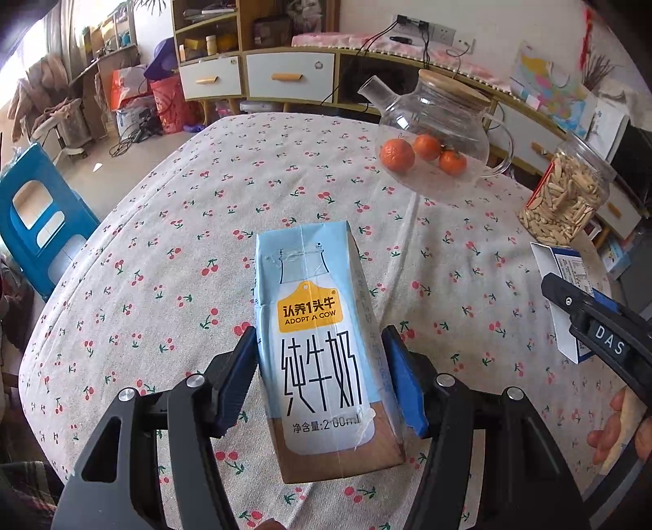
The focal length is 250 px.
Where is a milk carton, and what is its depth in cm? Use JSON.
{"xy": [327, 381], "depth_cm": 8.6}
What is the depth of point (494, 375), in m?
0.15
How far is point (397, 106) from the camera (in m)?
0.22
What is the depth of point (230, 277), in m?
0.19
